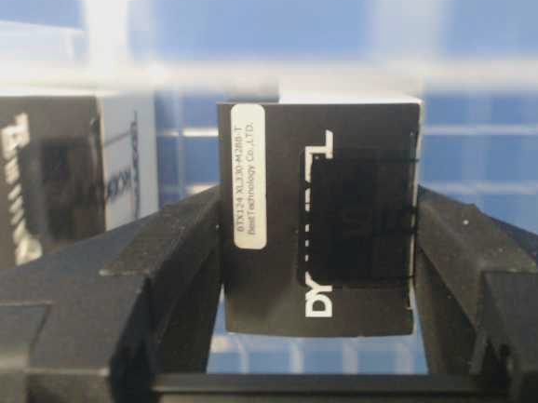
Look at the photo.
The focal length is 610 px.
what is distance of the white label strip at [248, 175] to the camera 13.9 cm
what length is the white label strip at [248, 175] 3.4 cm
